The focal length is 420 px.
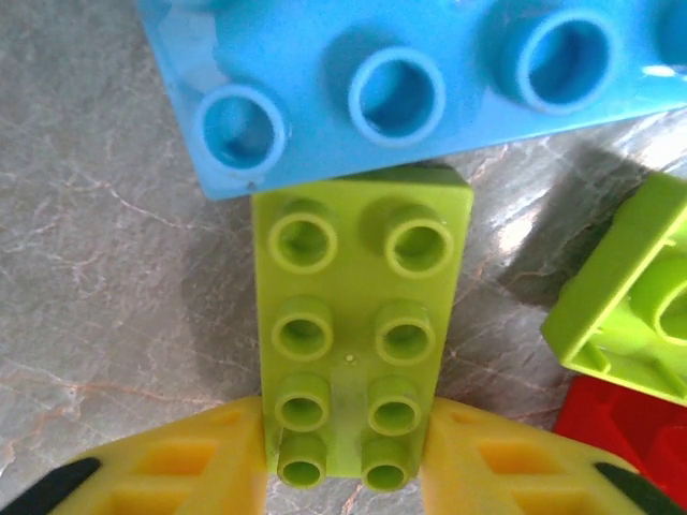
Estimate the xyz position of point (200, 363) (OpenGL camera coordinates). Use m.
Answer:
(-0.028, -0.022, -0.087)

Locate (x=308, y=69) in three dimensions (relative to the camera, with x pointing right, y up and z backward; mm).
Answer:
(-3, 20, -43)

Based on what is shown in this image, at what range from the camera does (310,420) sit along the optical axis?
0.075m

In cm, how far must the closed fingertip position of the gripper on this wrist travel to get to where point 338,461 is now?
1.1

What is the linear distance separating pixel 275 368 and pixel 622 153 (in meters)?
0.067

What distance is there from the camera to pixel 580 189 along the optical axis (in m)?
0.069

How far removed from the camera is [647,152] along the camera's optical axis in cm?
6.6

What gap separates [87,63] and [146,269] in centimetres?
3.4

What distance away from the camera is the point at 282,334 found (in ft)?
0.220

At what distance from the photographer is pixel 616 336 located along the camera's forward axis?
0.073 metres

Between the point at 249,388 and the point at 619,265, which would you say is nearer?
the point at 619,265

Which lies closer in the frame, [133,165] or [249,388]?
[133,165]

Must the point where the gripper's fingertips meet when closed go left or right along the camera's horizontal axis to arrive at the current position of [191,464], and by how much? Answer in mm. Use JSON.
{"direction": "left", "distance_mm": 26}

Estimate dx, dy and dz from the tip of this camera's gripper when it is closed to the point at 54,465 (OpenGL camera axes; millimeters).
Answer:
(-70, -16, -8)

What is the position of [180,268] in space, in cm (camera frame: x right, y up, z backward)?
(-2.9, -0.2, -7.7)

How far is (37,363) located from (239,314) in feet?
0.150

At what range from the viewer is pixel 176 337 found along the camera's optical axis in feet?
0.275

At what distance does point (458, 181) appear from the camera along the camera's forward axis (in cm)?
6.0

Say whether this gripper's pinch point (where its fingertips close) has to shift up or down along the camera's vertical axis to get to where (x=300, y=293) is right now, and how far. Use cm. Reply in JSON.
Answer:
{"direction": "up", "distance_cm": 2.9}

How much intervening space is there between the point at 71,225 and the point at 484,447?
0.080 m

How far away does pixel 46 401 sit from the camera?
0.092 meters

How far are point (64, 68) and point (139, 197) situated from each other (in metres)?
0.021

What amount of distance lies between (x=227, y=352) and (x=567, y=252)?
67 millimetres

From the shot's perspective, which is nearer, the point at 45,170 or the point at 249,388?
the point at 45,170

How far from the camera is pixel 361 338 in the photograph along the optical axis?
0.230 ft
